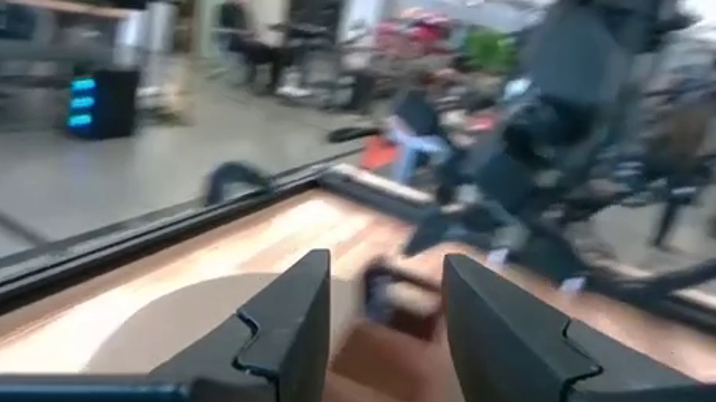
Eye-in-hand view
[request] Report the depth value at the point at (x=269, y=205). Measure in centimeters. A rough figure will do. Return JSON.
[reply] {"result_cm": 74}
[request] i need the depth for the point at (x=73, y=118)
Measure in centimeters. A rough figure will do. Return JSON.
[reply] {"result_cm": 341}
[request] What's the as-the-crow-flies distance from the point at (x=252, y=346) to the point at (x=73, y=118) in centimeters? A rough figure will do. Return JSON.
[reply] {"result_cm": 391}
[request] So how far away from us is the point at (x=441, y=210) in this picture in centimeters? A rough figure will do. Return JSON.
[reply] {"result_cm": 40}
